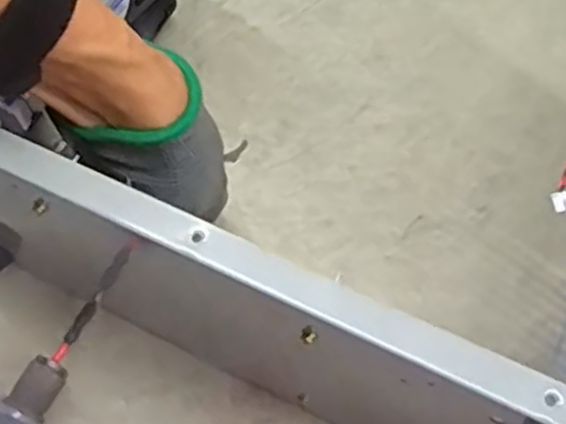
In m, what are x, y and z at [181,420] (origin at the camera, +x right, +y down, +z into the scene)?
(-0.052, 0.108, 0.384)

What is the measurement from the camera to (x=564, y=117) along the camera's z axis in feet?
1.516

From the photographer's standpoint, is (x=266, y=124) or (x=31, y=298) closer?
(x=31, y=298)

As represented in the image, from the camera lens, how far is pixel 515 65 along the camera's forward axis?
481 millimetres

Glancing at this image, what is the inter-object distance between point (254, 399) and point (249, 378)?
11 millimetres

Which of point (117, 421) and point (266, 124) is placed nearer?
point (117, 421)

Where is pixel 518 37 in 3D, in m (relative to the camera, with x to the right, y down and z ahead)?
(0.157, -0.116, 0.492)

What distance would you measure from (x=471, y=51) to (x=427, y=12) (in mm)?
42

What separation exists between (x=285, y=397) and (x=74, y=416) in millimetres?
109

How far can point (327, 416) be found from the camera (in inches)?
15.28

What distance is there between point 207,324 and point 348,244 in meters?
0.093

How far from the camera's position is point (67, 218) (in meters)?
0.409

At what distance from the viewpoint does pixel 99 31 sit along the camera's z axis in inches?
10.50

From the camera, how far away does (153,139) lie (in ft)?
0.969

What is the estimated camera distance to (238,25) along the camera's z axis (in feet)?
1.653

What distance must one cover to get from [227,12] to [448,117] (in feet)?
0.554

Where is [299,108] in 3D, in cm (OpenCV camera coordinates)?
(1.0, -6.7, 47.1)

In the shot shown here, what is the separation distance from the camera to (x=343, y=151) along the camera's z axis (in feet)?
1.499

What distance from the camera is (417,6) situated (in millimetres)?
507
